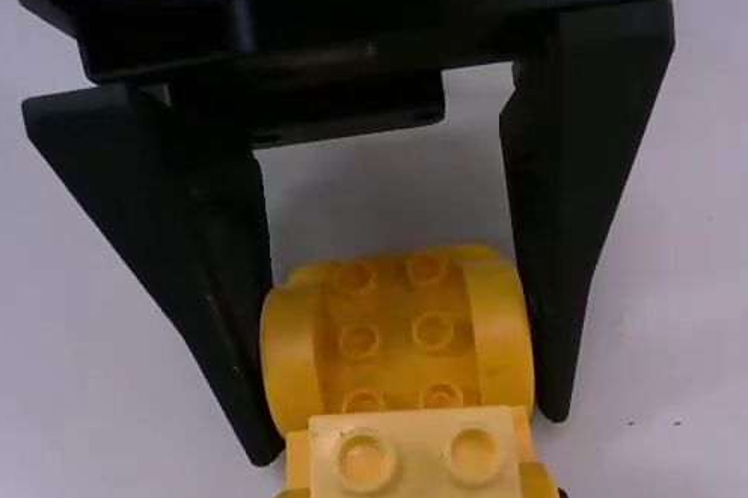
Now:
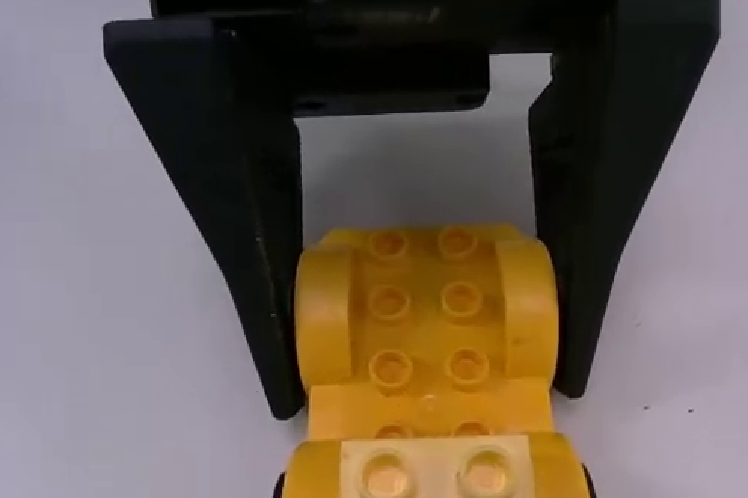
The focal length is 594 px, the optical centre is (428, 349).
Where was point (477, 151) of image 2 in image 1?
[448, 164]
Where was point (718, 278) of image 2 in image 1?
[703, 279]
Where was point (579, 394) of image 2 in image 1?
[563, 417]
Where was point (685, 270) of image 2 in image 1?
[668, 273]
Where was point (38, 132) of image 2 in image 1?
[8, 181]
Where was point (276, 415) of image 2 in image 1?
[254, 462]
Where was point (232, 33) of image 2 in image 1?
[164, 88]
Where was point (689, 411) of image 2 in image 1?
[678, 422]
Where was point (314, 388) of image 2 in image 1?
[290, 435]
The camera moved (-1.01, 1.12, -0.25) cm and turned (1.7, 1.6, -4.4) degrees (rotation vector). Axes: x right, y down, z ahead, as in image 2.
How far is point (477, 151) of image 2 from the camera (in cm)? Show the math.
In image 1: (448, 164)
Lens distortion: small
With the camera's turn undone = (448, 164) rotated by (-1.7, -1.6, 4.4) degrees = (445, 185)
Shift in y = 185 - 151 = 34 px
Pixels from centre = 185 - 349 = -164 px
Depth = (focal length · move down - pixels from centre · move ahead) / shift = (594 · 1.12 - (-164) · (-0.25)) / 34 = (665.28 - 41) / 34 = 624.28 / 34 = 18.4 cm
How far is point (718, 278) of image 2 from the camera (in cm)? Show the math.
In image 1: (703, 279)
Lens distortion: small
With the camera's turn undone = (703, 279) rotated by (-1.7, -1.6, 4.4) degrees = (686, 318)
Shift in y = 318 - 278 = 40 px
Pixels from centre = 318 - 349 = -31 px
Depth = (focal length · move down - pixels from centre · move ahead) / shift = (594 · 1.12 - (-31) · (-0.25)) / 40 = (665.28 - 7.75) / 40 = 657.53 / 40 = 16.4 cm
